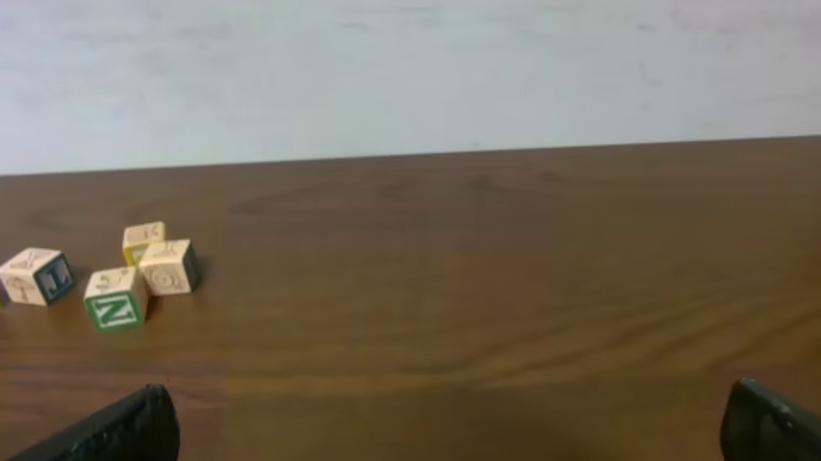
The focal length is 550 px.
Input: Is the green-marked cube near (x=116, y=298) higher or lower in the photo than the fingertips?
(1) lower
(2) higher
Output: 2
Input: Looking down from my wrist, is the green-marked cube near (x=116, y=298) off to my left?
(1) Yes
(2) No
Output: 1
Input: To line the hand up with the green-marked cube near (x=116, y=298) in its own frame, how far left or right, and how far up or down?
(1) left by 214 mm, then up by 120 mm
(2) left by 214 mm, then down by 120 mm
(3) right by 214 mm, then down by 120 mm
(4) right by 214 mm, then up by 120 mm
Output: 2
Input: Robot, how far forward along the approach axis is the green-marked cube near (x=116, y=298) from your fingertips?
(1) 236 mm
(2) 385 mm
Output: 1
